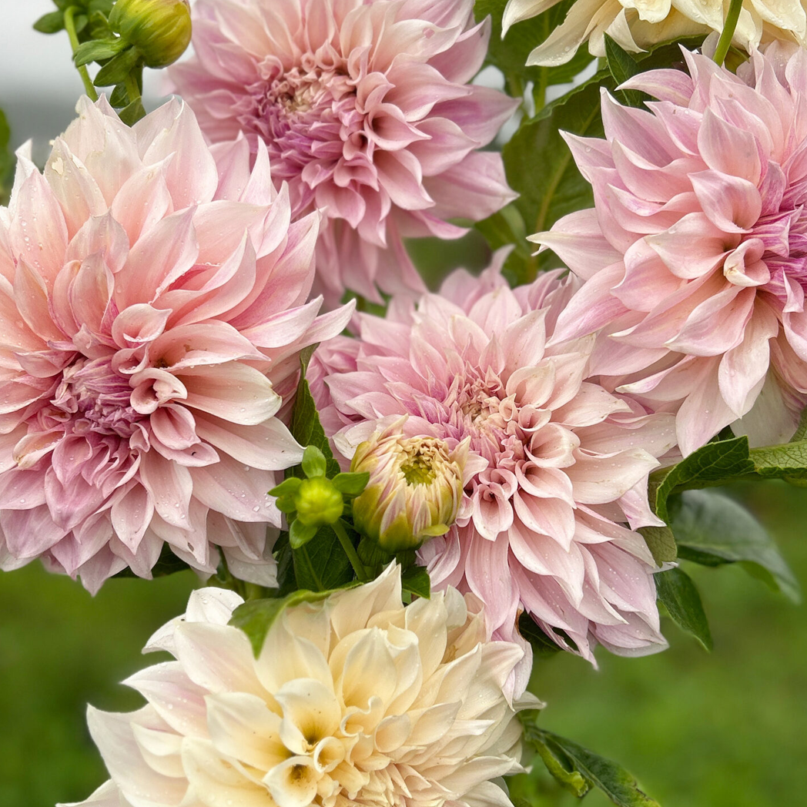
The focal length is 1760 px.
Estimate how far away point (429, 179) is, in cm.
83.8
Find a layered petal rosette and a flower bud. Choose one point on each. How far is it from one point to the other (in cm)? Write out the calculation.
Layered petal rosette: at (115, 351), depth: about 71.4 cm
Flower bud: at (408, 488), depth: about 68.3 cm
Offset in the image plane: about 13.0 cm
Depth offset = 71.4 - 68.3 = 3.1 cm
Distance = sqrt(offset in the image plane^2 + depth offset^2) = sqrt(13.0^2 + 3.1^2) = 13.4 cm
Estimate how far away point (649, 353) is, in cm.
71.1
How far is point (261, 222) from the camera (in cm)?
71.9
